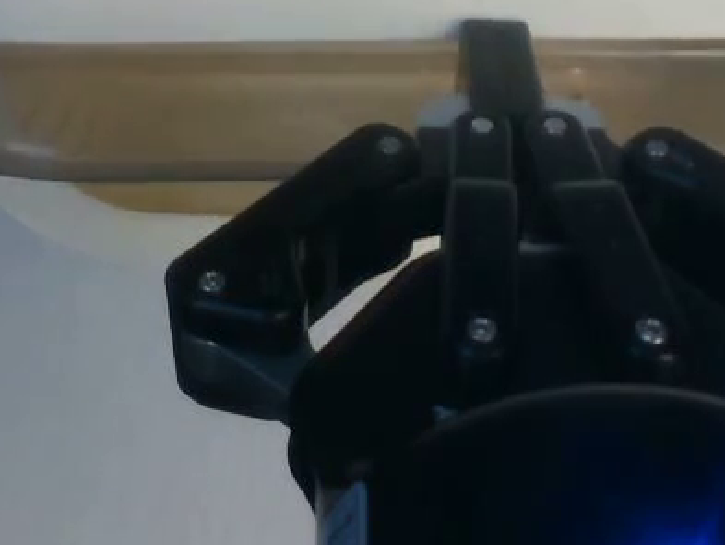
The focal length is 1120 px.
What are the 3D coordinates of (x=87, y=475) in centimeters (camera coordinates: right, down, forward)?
(-15.1, 11.2, 61.7)

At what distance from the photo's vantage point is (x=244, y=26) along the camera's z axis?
25.4 cm

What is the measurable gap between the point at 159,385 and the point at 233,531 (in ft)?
0.337

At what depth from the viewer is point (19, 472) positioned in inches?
24.18

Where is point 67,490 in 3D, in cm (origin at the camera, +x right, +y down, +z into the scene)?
(-16.3, 12.0, 62.1)

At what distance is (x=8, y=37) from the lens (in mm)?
252

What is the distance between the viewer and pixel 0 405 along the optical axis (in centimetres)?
59.5

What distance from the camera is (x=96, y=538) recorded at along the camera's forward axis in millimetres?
636

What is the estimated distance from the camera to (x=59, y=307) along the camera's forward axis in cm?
57.1

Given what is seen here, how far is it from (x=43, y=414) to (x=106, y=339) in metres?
0.059

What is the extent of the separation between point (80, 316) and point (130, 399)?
2.15 inches

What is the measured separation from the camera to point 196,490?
2.046ft

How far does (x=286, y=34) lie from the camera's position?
254mm

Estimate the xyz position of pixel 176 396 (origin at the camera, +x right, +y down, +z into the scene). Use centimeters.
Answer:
(-9.9, 6.6, 59.7)

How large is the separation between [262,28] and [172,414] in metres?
0.380

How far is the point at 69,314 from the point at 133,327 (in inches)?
1.31

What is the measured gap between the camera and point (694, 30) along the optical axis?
0.253 meters
